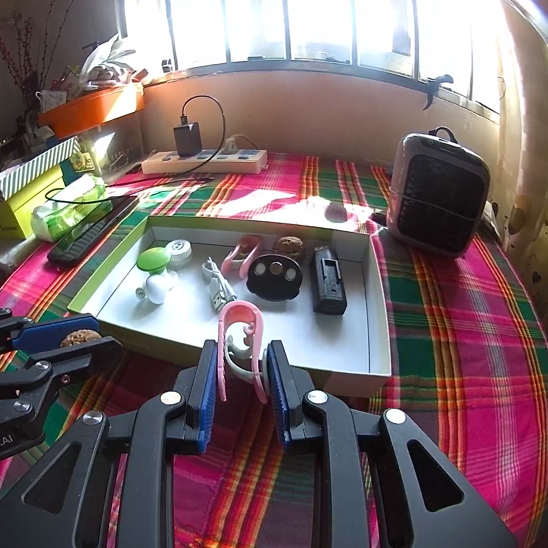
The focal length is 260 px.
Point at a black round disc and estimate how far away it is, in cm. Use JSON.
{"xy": [275, 276], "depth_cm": 21.7}
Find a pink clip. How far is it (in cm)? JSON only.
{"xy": [240, 337], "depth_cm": 12.3}
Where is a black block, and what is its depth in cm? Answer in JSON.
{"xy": [327, 280], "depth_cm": 20.3}
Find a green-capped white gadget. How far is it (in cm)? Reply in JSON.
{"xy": [154, 274], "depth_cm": 21.9}
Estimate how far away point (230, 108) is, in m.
0.501
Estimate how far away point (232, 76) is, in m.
0.447
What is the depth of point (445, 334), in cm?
17.5
